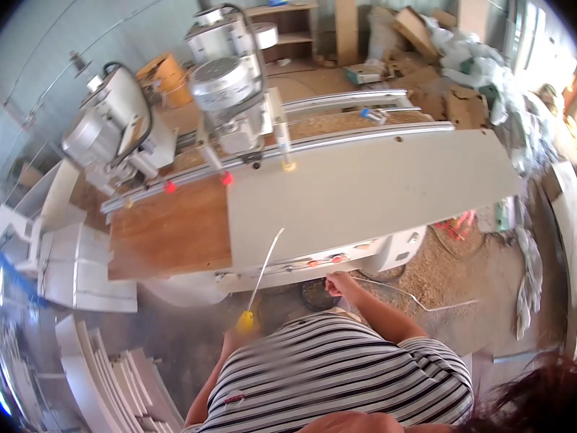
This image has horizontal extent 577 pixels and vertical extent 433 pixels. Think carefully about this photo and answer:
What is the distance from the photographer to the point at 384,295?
1.249 m

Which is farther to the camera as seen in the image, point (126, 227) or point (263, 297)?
point (263, 297)

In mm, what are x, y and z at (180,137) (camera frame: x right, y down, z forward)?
(-502, -369, 902)

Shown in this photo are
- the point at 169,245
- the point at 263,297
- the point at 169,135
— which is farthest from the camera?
the point at 263,297

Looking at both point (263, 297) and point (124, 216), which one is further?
point (263, 297)

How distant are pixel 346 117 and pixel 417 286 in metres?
1.141

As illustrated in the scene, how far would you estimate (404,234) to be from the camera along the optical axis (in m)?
0.731

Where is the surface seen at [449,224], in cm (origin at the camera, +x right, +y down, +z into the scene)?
(117.0, 6.0, 129.6)

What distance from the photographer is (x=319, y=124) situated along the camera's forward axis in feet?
2.681

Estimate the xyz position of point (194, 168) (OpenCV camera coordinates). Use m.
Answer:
(-0.325, -0.168, 0.710)

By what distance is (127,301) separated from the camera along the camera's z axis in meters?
1.318

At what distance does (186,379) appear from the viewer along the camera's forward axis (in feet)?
3.684

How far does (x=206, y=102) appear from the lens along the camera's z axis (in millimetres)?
431

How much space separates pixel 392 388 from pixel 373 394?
22 mm

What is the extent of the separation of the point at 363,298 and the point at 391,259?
0.416m

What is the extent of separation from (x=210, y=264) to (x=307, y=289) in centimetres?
77.3

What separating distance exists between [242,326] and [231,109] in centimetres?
50.2

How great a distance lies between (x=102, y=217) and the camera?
83.7 centimetres

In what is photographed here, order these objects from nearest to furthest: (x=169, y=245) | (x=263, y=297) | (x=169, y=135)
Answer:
(x=169, y=245) < (x=169, y=135) < (x=263, y=297)

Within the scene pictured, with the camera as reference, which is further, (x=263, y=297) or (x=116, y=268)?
(x=263, y=297)

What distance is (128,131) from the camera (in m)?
0.524

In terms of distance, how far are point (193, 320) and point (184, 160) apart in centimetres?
111.7

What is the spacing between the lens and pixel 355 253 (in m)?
0.779
